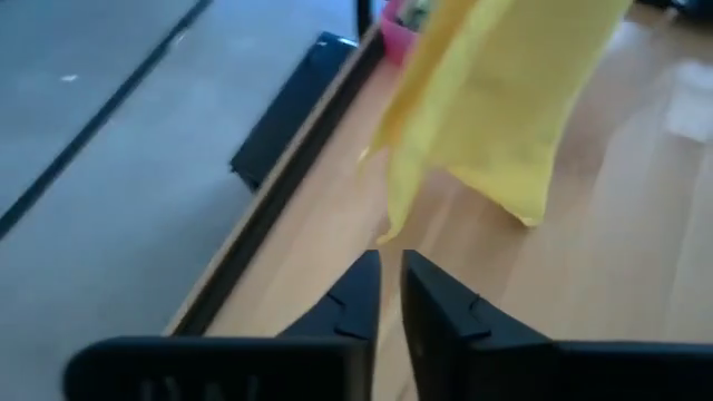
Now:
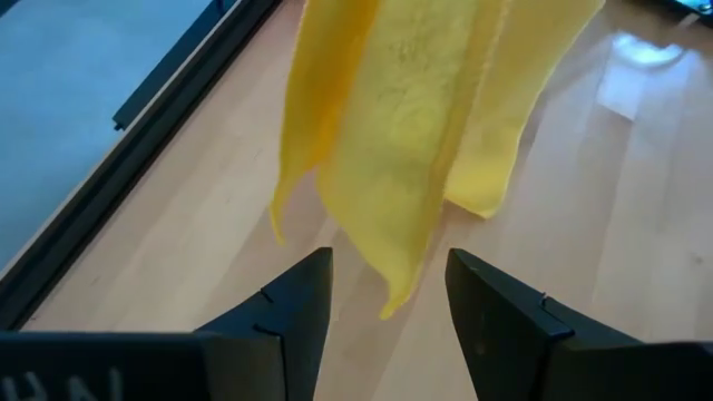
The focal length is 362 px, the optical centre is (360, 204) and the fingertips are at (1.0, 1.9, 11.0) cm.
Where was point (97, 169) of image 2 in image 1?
[249, 218]
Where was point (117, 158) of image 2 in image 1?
[263, 207]
